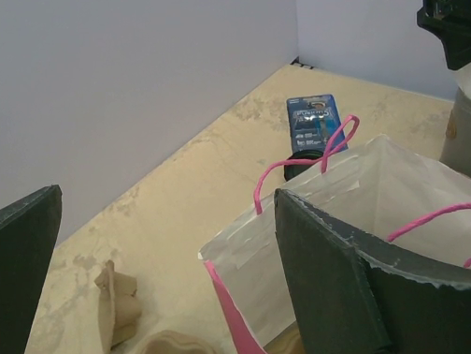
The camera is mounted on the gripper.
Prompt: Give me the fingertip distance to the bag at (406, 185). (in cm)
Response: approx. 28.8 centimeters

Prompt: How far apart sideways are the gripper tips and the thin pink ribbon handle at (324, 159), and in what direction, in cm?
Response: right: 13.4 centimeters

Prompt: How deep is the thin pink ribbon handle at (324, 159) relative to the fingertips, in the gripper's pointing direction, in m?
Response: approx. 0.124 meters

